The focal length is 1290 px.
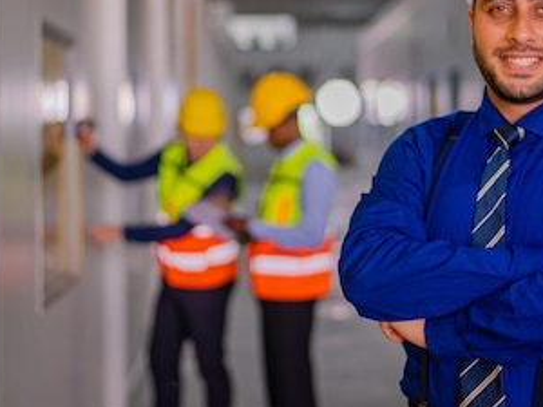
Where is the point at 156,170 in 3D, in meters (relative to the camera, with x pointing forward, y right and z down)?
(5.60, -0.50, -0.14)

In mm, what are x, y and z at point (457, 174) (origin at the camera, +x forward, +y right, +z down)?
(2116, 304, -47)

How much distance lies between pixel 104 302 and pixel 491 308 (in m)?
4.19

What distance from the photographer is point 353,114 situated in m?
37.6

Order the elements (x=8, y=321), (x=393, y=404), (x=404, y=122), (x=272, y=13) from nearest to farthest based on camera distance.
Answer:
1. (x=8, y=321)
2. (x=393, y=404)
3. (x=404, y=122)
4. (x=272, y=13)

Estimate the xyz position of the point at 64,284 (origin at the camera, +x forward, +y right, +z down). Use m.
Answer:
(4.76, -0.76, 0.30)

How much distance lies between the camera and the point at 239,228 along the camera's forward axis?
4.81 m

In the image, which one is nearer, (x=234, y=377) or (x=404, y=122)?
(x=234, y=377)

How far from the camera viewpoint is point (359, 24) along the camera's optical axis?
3707 centimetres

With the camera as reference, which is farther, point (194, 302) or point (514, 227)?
point (194, 302)

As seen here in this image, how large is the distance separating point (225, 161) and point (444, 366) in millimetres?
3142

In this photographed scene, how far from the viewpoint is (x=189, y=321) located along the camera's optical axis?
16.6 feet

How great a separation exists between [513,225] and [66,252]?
319 centimetres

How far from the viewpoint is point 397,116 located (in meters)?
24.8

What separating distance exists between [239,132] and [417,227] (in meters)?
31.8

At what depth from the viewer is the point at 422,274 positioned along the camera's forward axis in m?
2.00

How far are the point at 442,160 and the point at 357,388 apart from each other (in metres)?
4.92

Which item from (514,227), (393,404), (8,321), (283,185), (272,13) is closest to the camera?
(514,227)

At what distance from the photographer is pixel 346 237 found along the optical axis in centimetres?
220

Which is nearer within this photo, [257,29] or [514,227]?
[514,227]

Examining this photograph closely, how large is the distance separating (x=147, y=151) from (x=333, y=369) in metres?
2.09

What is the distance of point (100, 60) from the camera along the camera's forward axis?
5.98m

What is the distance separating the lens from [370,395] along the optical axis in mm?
6740
